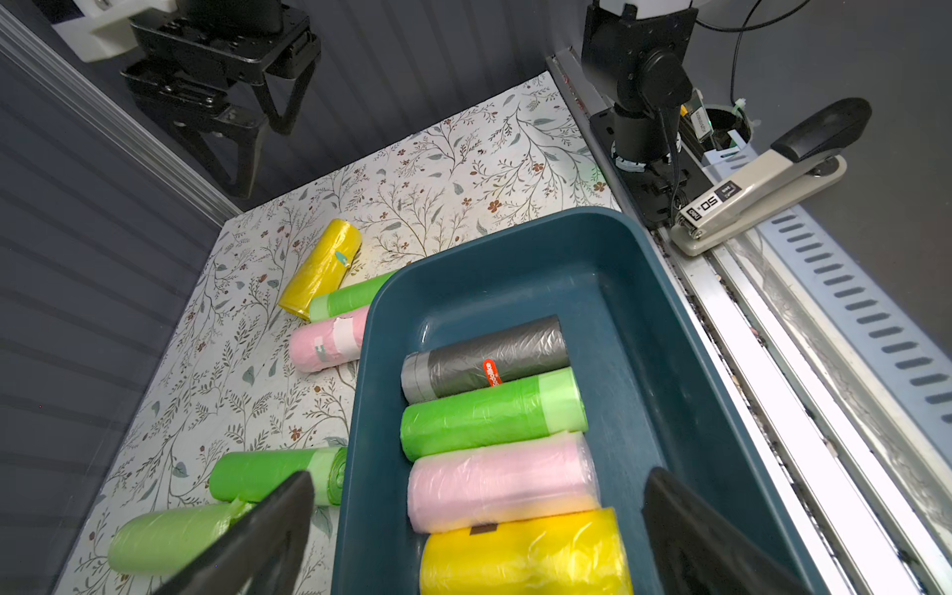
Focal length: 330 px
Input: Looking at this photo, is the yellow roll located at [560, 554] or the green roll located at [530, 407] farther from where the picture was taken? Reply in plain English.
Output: Comparing how far the yellow roll located at [560, 554] and the green roll located at [530, 407] are from the camera, the farther is the green roll.
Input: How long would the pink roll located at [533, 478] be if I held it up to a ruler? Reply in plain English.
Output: The estimated length of the pink roll located at [533, 478] is 0.129 m.
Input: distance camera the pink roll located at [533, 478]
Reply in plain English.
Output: Along the camera's viewing axis, the pink roll located at [533, 478] is 0.211 m out.
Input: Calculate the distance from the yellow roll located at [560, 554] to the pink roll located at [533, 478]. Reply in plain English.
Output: The actual distance between the yellow roll located at [560, 554] and the pink roll located at [533, 478] is close to 0.039 m.
